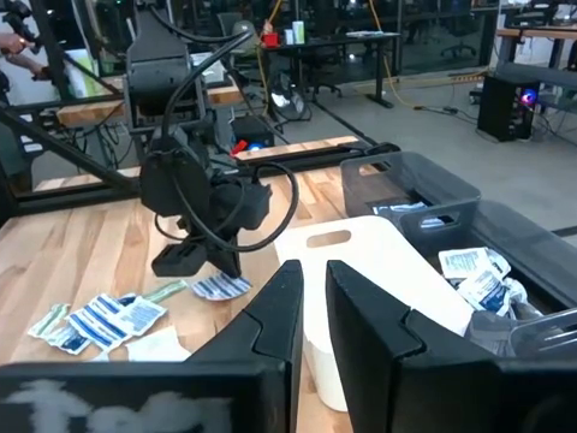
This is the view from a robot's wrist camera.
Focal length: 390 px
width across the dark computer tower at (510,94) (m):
0.402
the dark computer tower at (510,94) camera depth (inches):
115.3
